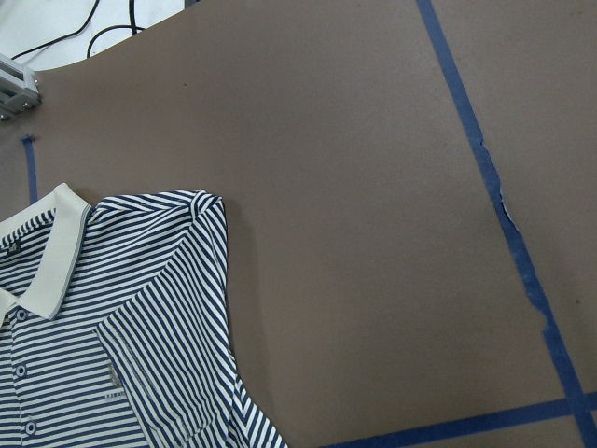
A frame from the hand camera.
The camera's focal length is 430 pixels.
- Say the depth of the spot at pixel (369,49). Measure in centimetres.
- I'd estimate 34.7 centimetres.
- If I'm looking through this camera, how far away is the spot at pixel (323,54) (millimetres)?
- It's roughly 360 millimetres from the lens.
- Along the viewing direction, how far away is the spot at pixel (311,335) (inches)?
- About 12.6 inches from the camera.
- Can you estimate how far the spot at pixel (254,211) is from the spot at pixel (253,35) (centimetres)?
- Roughly 16.1 centimetres in a straight line.
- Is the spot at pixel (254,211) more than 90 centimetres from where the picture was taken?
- No.
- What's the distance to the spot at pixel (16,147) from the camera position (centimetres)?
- Around 45.2 centimetres.
